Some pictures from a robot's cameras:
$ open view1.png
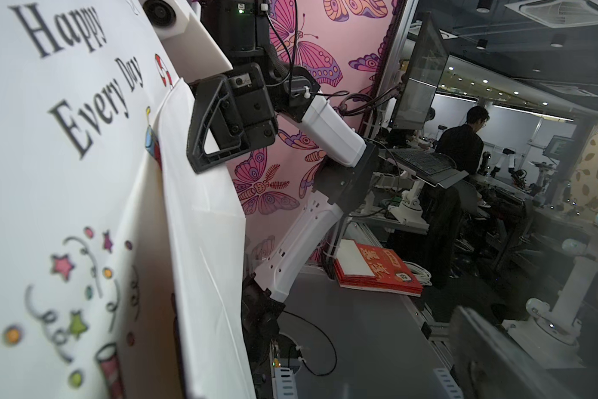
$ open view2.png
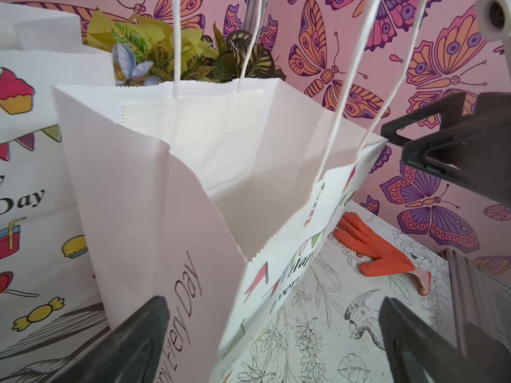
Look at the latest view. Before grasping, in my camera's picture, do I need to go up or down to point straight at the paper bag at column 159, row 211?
up
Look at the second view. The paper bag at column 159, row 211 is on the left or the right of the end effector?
left
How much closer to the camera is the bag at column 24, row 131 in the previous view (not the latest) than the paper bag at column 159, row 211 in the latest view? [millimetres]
50 mm
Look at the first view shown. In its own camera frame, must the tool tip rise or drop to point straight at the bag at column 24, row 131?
up
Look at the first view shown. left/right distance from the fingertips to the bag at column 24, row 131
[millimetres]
left: 67 mm
